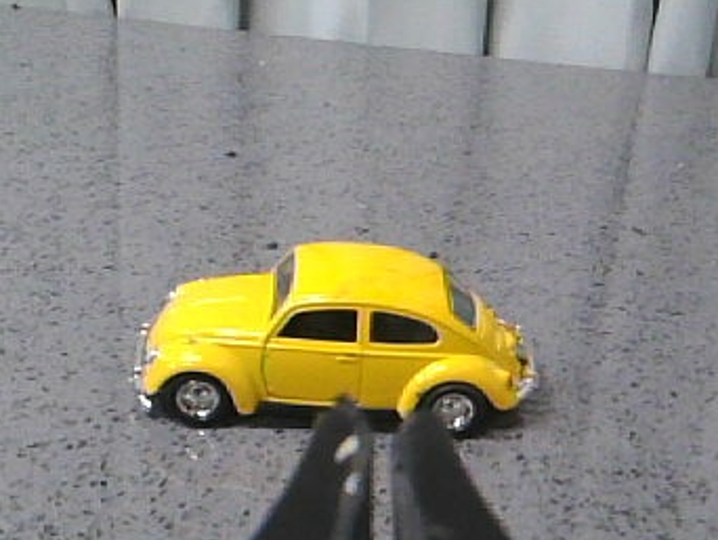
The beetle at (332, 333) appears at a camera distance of 28 centimetres.
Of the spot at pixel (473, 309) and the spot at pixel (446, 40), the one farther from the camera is the spot at pixel (446, 40).
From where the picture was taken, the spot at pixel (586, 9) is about 61 centimetres away.
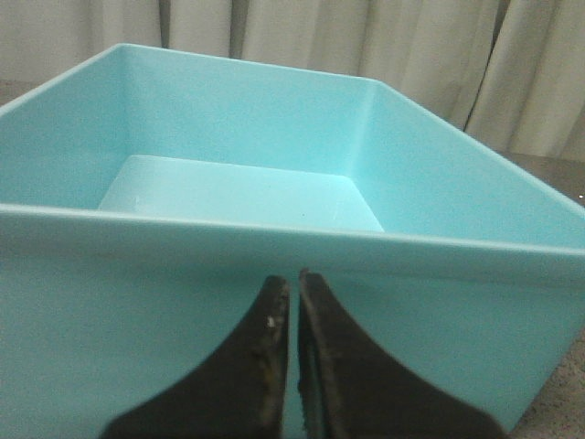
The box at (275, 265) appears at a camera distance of 14 centimetres.
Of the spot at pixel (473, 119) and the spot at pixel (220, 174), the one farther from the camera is the spot at pixel (473, 119).
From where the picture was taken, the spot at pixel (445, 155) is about 29 centimetres away.
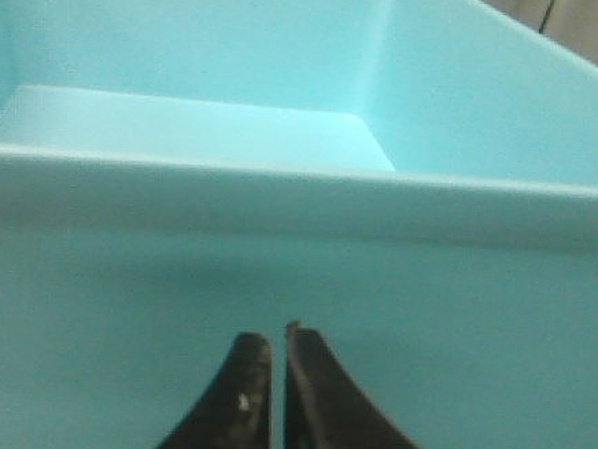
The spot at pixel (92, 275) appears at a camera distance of 14 centimetres.
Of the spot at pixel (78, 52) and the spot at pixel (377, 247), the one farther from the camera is the spot at pixel (78, 52).
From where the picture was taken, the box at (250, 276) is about 14 centimetres away.
